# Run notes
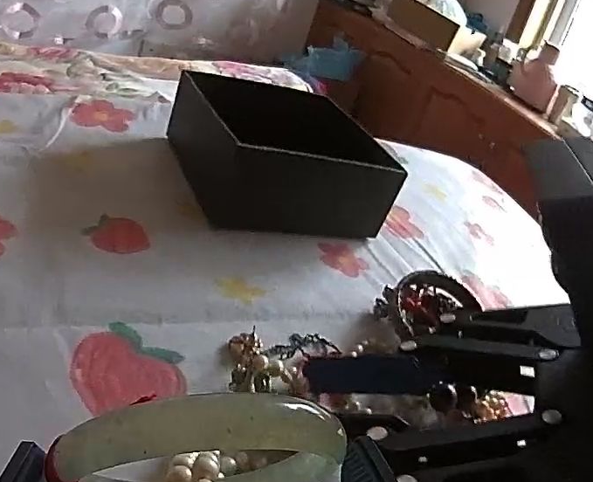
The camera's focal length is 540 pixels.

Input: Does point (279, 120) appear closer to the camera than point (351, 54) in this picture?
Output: yes
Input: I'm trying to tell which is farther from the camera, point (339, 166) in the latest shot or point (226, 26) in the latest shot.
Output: point (226, 26) in the latest shot
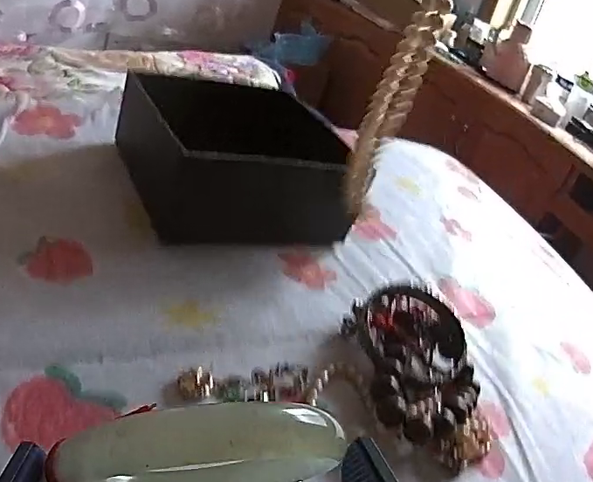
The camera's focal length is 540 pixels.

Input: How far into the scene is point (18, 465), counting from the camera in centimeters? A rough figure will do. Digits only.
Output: 9
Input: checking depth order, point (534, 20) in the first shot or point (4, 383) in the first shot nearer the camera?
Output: point (4, 383) in the first shot
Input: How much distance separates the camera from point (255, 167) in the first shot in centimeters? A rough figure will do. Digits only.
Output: 30
